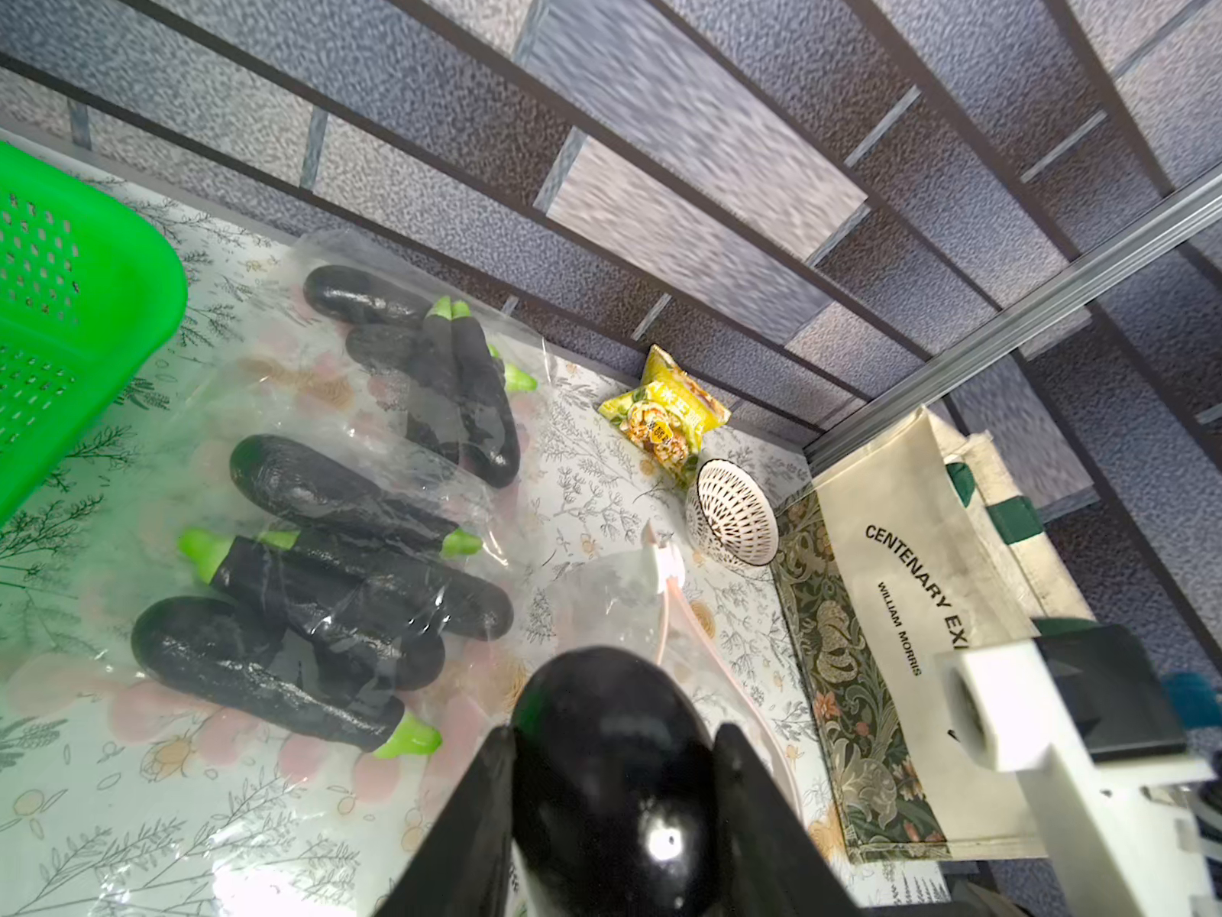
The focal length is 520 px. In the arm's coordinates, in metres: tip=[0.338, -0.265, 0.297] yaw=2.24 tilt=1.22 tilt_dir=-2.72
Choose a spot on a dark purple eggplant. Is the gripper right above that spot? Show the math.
Dark purple eggplant: pixel (609, 755)
Going straight down, the gripper lands at: (608, 746)
Gap right in the image ≈ -0.007 m
Gap up in the image ≈ -0.004 m
Image right, in the arm's axes = (cos(yaw), sin(yaw)) = (cos(2.24), sin(2.24)) = (-0.620, 0.784)
Image up, in the arm's axes = (-sin(yaw), cos(yaw)) = (-0.784, -0.620)
Move = gap right × image right + gap up × image up = -0.007 × (-0.620, 0.784) + (-0.004) × (-0.784, -0.620) = (0.007, -0.003) m
Target = tip + move = (0.338, -0.265) + (0.007, -0.003) = (0.345, -0.268) m
Length of the move = √(0.007² + (-0.003)²) = 0.008 m
Lined up (within 0.02 m)? 0.008 < 0.02, so yes
